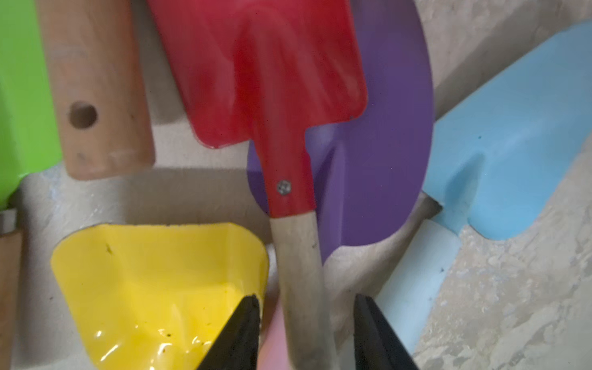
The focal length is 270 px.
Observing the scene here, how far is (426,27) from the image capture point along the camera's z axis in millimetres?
110

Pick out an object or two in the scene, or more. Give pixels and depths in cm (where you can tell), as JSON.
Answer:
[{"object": "red shovel", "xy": [251, 26], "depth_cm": 8.7}, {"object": "thin wooden handle", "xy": [299, 264]}]

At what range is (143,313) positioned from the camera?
5.01 inches

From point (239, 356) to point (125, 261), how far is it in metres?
0.06

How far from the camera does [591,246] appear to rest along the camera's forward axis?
0.15 metres

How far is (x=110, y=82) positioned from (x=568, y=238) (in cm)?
22.7

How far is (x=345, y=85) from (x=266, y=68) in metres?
0.03

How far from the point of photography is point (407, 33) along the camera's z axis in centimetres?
9.6

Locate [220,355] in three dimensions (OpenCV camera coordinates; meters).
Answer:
(-0.019, 0.040, 0.074)

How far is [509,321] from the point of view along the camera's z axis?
16.2 centimetres

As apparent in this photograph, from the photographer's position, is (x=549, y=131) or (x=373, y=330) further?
(x=549, y=131)

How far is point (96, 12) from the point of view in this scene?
8.0 cm

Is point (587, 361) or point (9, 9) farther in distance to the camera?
point (587, 361)

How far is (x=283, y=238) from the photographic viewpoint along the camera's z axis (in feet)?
0.31

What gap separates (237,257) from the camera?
11.1 cm

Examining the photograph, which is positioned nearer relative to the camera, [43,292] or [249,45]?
[249,45]

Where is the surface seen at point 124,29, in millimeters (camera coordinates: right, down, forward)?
(-53, -45, 83)

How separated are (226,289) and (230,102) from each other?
0.08 meters
